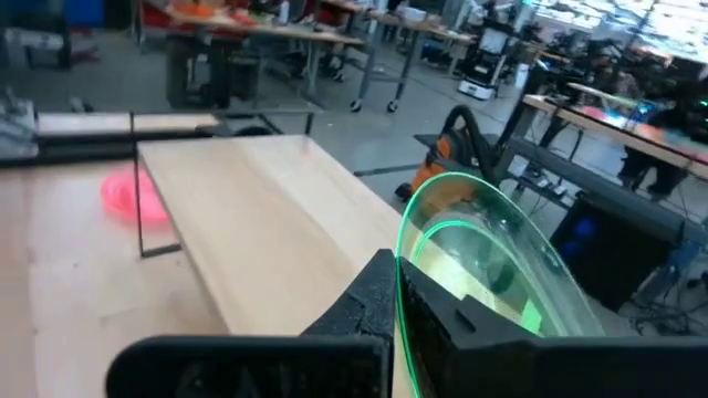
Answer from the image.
### I need the depth offset of point [289, 37] relative to point [23, 282], please. Use m. Format: JSON
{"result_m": 2.47}

### I need the depth offset of point [308, 51] relative to point [74, 92], please. Use m. Format: JSON
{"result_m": 1.00}

### I need the depth offset of point [177, 21] relative to point [86, 229], please. Use m. Format: JSON
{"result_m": 1.93}

### Estimate the camera's range to point [86, 313]. Use m. Format: JSON
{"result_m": 0.34}

